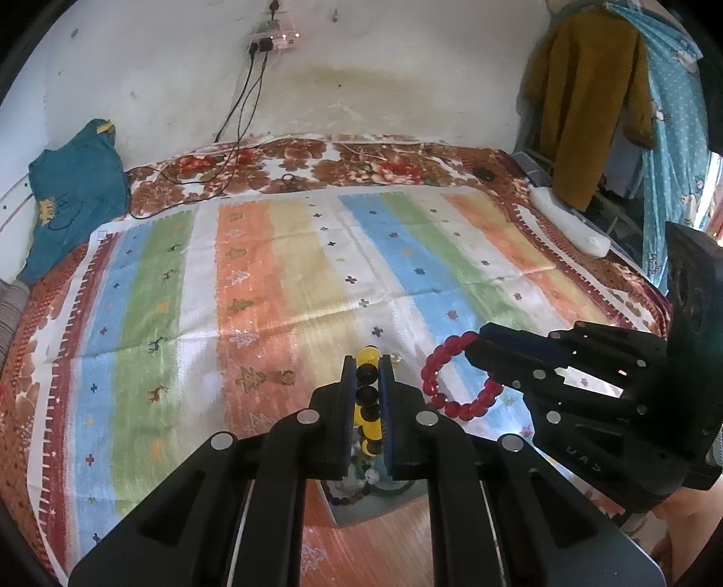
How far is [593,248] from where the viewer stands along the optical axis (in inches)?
27.83

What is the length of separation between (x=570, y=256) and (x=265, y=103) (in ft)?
3.743

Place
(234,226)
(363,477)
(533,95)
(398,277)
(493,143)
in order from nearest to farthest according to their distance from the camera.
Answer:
(363,477)
(398,277)
(234,226)
(533,95)
(493,143)

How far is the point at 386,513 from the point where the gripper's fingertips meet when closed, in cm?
22.2

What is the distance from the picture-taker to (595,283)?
0.623 meters

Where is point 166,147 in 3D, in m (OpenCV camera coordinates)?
(-0.710, -0.534, 0.687)

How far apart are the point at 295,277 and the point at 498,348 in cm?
38.9

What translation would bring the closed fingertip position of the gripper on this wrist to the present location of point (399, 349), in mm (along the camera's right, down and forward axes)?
(49, 40, 266)

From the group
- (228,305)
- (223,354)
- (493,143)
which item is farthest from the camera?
(493,143)

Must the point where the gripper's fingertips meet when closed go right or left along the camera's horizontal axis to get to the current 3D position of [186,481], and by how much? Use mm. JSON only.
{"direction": "left", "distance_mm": 44}

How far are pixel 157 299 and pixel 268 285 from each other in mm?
208

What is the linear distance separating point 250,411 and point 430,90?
3.865ft

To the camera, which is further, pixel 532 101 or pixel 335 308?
pixel 532 101

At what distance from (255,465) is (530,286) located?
0.651 meters

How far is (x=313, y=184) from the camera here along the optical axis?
0.741 metres

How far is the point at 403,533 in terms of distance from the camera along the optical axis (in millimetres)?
214

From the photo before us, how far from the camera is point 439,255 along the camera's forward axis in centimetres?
58.2

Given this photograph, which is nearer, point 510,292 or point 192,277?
point 192,277

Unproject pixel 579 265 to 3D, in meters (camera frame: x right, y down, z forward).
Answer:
(0.676, -0.104, 0.687)

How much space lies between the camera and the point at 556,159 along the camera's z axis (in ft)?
2.815

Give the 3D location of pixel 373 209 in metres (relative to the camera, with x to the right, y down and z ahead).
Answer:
(0.018, -0.226, 0.687)

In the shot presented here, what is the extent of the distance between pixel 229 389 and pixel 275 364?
7.3cm

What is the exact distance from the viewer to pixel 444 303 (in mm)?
479

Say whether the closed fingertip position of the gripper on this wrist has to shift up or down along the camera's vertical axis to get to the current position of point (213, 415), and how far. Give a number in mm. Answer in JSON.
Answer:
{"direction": "down", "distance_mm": 108}

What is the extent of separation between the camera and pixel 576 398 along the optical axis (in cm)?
9.4

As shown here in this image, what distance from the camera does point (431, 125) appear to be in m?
0.976

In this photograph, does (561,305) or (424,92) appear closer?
(561,305)
